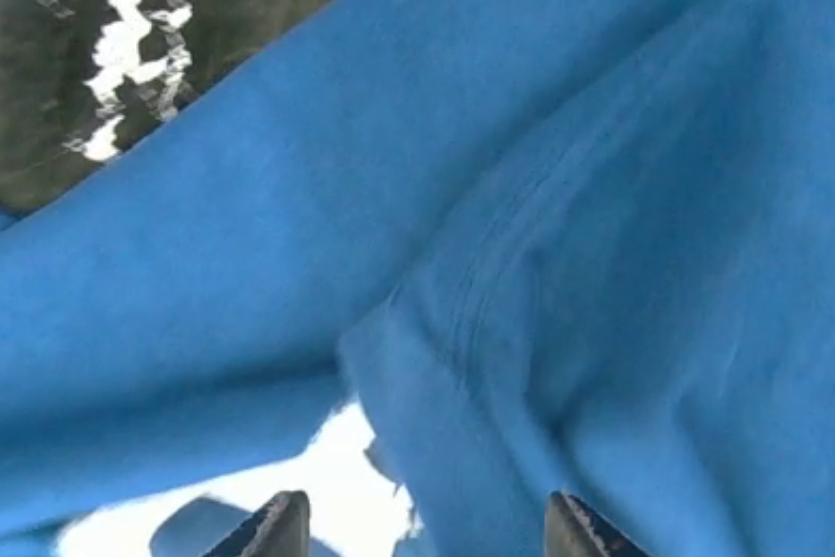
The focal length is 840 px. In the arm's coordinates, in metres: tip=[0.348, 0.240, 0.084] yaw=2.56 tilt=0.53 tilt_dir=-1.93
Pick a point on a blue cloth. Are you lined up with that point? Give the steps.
Blue cloth: at (703, 231)
Spot straight below the gripper: (447, 435)
Offset right in the image ≈ 0.050 m
Offset up in the image ≈ 0.044 m
Image right, in the arm's axes = (cos(yaw), sin(yaw)) = (cos(2.56), sin(2.56)) = (-0.836, 0.549)
Image up, in the arm's axes = (-sin(yaw), cos(yaw)) = (-0.549, -0.836)
Move = offset right × image right + offset up × image up = 0.050 × (-0.836, 0.549) + 0.044 × (-0.549, -0.836) = (-0.066, -0.009) m
Goal = tip + move = (0.348, 0.240) + (-0.066, -0.009) = (0.282, 0.231) m
Length of the move = √((-0.066)² + (-0.009)²) = 0.067 m
Lined up (within 0.02 m)? 0.067 ≥ 0.02, so no
